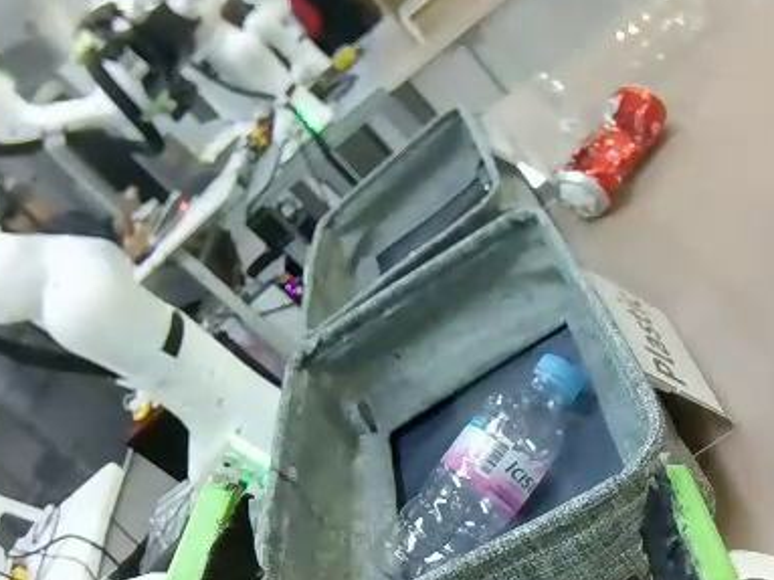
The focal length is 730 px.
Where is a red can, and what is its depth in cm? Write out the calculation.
Location: (617, 148)
Endpoints: (590, 135), (638, 170)
Apparent size = sqrt((638 - 590)^2 + (170 - 135)^2) = 59 px
Physical size ≈ 5.0 cm
Distance from the camera = focal length * physical size / apparent size = 730 * 5.0 / 59 = 61.9 cm
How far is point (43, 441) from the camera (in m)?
3.24
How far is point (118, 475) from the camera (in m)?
1.23
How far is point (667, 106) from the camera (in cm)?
64.8
